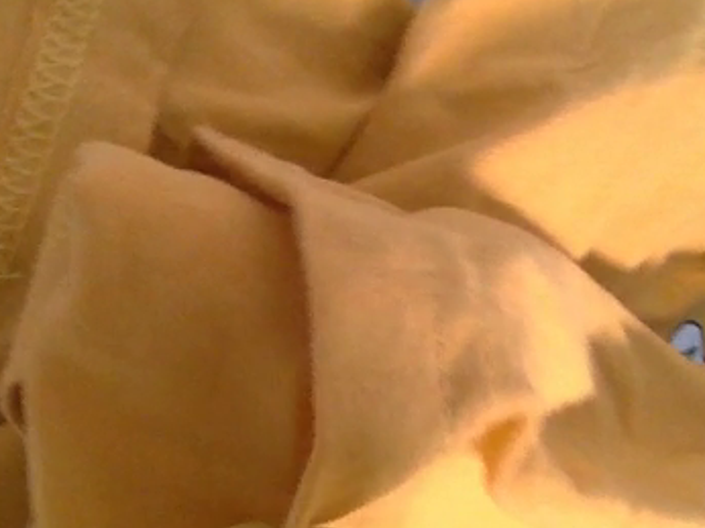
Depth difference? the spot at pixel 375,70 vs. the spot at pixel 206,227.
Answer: 0.064 m
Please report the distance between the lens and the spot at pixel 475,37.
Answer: 0.173 m
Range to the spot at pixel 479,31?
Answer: 0.173 m
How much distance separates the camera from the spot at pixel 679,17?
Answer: 0.190 m
